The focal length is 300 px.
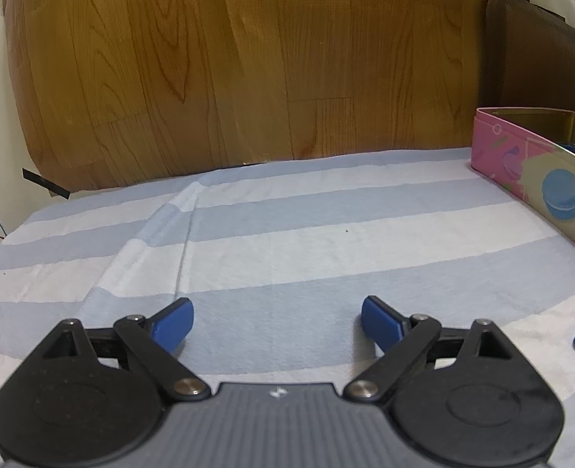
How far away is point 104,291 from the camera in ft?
0.592

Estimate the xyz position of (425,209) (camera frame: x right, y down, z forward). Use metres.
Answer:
(0.119, -0.021, 0.235)

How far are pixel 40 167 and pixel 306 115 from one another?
0.418 m

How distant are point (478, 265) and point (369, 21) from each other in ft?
0.989

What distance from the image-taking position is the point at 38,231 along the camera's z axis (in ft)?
1.002

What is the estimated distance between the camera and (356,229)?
8.77 inches

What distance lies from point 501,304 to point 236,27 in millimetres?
357

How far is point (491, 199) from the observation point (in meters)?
0.234

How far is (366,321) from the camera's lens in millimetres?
134

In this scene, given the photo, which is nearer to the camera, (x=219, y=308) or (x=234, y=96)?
(x=219, y=308)

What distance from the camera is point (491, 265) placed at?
0.546ft

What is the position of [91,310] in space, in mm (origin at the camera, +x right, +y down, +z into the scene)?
(-133, 52, 164)

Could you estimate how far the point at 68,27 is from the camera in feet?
0.742

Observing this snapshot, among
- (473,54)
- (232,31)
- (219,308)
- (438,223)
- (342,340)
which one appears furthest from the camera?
(473,54)

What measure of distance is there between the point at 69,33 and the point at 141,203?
26.2cm

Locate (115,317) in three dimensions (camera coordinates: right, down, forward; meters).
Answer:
(-0.116, 0.057, 0.169)

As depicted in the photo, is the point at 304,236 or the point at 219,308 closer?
the point at 219,308

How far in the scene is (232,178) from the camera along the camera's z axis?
34.2 cm

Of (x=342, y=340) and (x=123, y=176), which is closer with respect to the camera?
(x=342, y=340)

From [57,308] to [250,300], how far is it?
16.3 centimetres

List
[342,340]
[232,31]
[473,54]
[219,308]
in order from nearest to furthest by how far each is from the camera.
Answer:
[342,340]
[219,308]
[232,31]
[473,54]

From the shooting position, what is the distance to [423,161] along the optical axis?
330 millimetres

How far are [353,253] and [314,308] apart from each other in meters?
0.055
